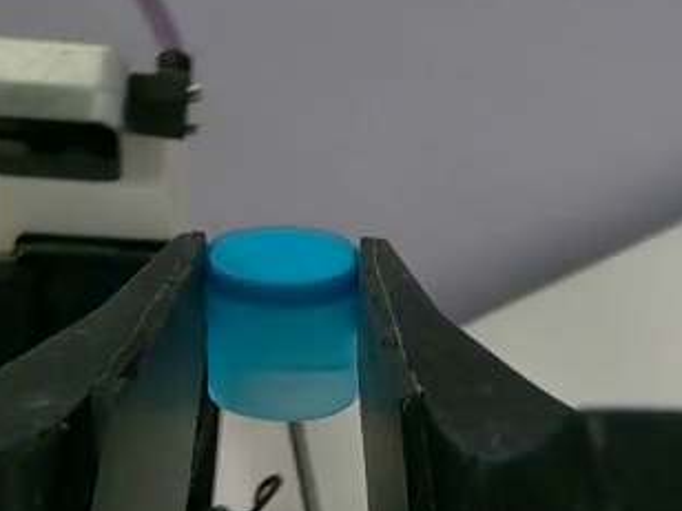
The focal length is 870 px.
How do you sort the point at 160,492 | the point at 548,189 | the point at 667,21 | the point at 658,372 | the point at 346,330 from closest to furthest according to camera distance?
the point at 160,492 → the point at 346,330 → the point at 658,372 → the point at 667,21 → the point at 548,189

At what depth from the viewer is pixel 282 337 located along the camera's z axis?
5.61 inches

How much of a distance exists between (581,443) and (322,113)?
0.78 m

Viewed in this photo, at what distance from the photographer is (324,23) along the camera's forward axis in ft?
2.48

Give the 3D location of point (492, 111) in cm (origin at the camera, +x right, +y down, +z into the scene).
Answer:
(14.6, -14.0, 83.4)

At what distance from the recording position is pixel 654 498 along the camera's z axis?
3.3cm

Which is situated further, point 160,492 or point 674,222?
point 674,222

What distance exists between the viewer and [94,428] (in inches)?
3.16

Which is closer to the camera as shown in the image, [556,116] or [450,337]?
[450,337]

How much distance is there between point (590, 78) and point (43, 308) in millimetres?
703

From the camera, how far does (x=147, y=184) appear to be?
0.818 ft

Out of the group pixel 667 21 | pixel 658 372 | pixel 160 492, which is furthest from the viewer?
pixel 667 21

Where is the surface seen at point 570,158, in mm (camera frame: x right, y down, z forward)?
(231, -99, 878)

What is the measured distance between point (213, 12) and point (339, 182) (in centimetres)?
20.8

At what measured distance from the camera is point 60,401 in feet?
0.26

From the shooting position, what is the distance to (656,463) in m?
0.03

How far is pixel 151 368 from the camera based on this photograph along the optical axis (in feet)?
0.34

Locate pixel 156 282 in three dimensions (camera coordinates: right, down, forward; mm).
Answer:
(-25, 3, 120)

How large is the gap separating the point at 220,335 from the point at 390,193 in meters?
0.72

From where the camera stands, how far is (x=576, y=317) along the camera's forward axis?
2.777ft

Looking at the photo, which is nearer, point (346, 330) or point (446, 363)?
point (446, 363)

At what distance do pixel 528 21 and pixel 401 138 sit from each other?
161 millimetres

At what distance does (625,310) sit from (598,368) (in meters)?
0.07
